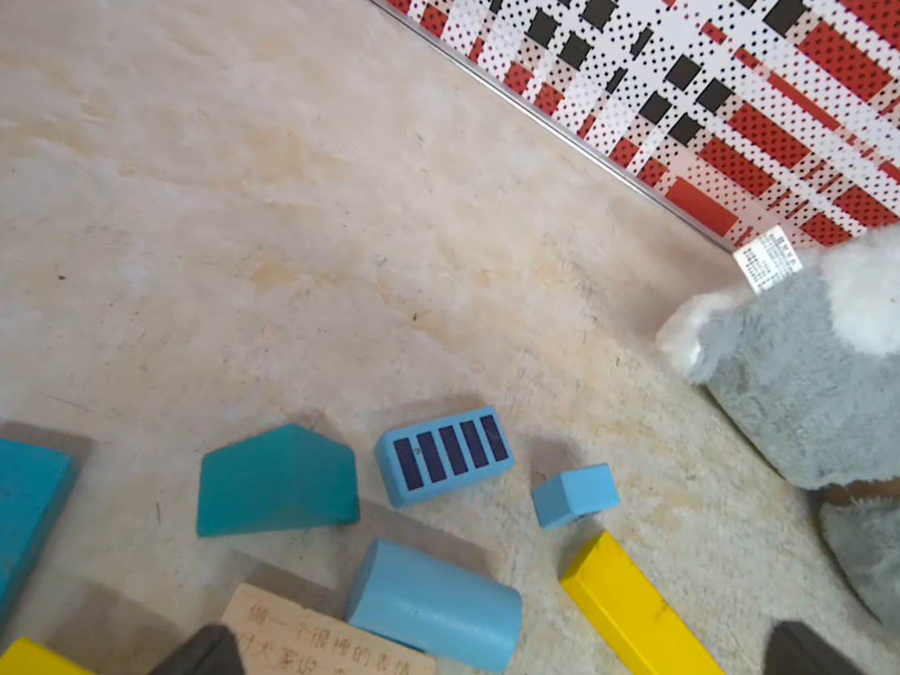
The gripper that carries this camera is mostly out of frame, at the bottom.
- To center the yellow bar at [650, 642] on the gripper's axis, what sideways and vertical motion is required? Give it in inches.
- The gripper should go 2.6 inches to the right and 5.1 inches down.
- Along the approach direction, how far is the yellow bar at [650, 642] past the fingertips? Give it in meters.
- The yellow bar at [650, 642] is 0.095 meters ahead.
